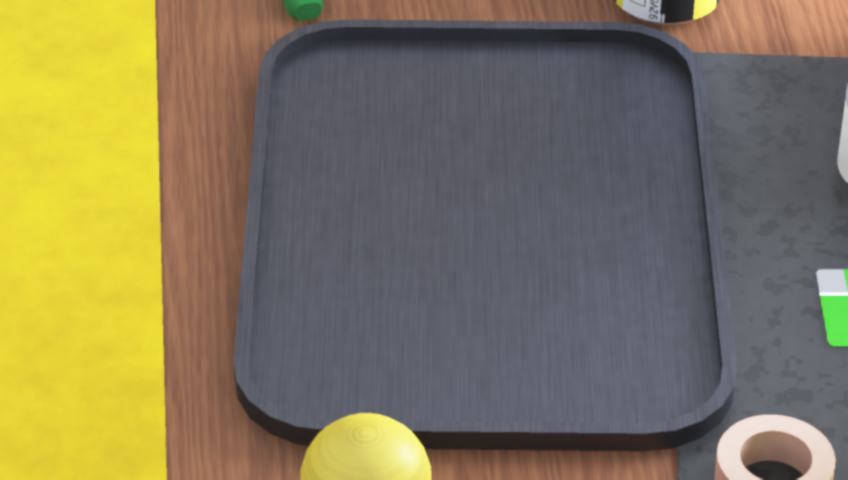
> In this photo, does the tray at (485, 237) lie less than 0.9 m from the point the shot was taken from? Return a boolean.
False
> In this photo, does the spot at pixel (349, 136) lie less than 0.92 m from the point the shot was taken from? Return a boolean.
False
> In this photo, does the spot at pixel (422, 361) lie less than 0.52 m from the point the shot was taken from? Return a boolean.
False
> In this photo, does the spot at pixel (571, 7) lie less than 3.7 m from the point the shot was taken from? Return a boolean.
True
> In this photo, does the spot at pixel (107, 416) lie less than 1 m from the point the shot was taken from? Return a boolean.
False
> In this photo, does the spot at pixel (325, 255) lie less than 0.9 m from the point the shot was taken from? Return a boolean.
False
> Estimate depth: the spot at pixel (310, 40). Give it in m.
Around 1.5 m
